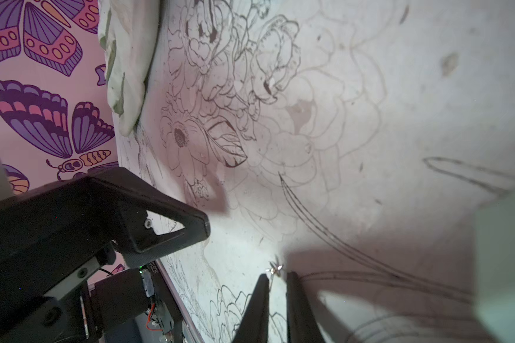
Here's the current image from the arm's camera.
1. How far are the fingers' ends from the small star-shaped earring seen at (x=276, y=268), in centimeters?
1.0 cm
